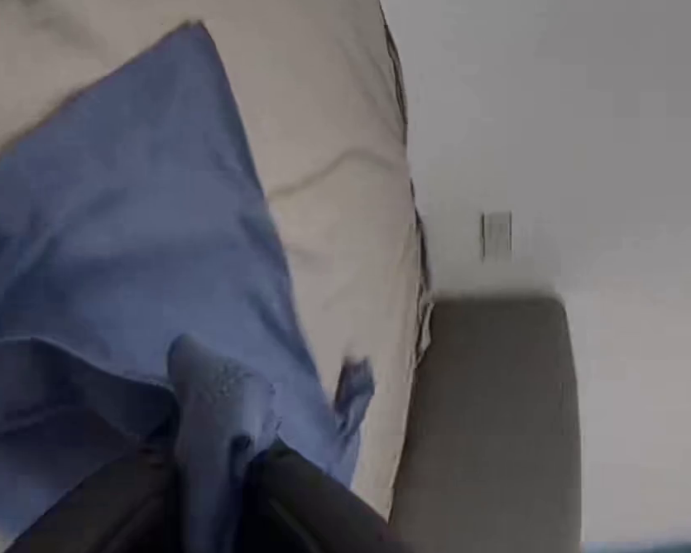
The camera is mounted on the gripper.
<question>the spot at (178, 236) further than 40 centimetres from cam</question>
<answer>Nope.</answer>
